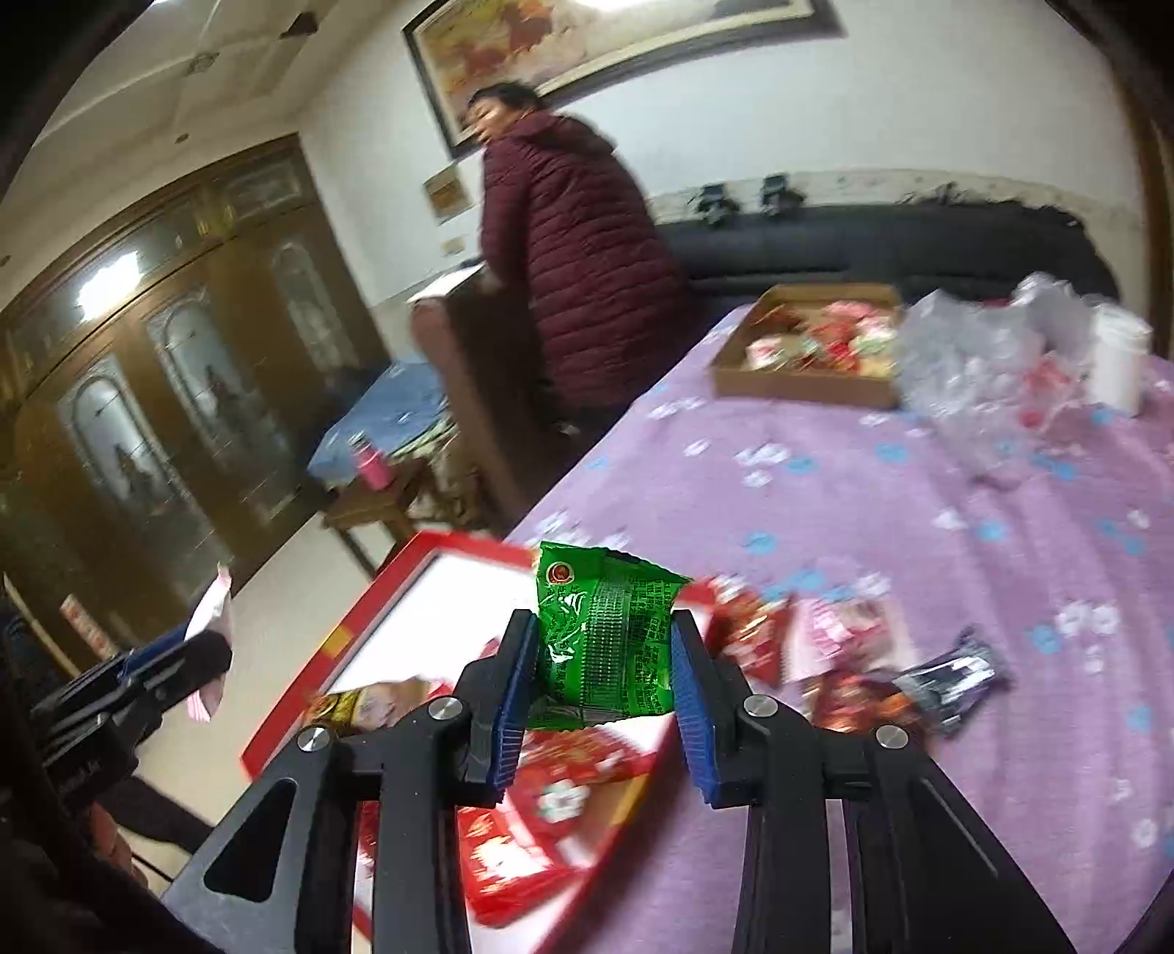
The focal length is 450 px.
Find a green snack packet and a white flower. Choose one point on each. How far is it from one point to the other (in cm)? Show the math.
Green snack packet: at (605, 604), depth ~ 11.2 cm
White flower: at (560, 803), depth ~ 16.2 cm
Difference in the image plane ~ 10.3 cm
Depth difference = 16.2 - 11.2 = 5.0 cm
Total distance = sqrt(difference in the image plane**2 + depth difference**2) = sqrt(10.3**2 + 5.0**2) = 11.4 cm
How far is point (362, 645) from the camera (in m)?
0.32
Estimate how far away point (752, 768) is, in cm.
6.4
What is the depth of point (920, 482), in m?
0.28
